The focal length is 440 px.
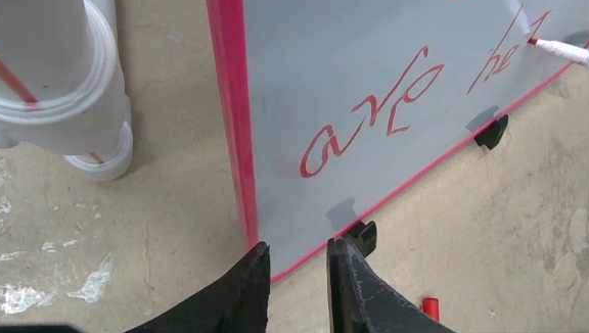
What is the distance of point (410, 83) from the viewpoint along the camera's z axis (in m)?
0.166

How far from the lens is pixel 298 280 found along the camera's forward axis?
29.8 centimetres

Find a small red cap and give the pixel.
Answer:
(429, 308)

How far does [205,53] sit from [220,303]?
240mm

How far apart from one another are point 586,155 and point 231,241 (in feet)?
1.159

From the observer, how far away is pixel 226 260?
286 millimetres

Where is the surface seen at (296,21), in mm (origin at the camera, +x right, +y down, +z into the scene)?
(1, -32, 98)

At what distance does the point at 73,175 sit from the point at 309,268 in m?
0.158

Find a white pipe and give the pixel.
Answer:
(21, 28)

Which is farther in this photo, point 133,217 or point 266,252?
point 133,217

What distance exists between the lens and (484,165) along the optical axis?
36.4 cm

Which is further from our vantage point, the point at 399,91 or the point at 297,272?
the point at 297,272

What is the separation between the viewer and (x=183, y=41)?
0.297 metres

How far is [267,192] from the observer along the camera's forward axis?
0.159 meters

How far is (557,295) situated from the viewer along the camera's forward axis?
14.61 inches

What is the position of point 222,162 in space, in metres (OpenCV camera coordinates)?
(-0.047, -0.002, 0.294)

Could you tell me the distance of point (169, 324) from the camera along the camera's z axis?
7.9cm

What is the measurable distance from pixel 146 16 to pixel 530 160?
335 millimetres
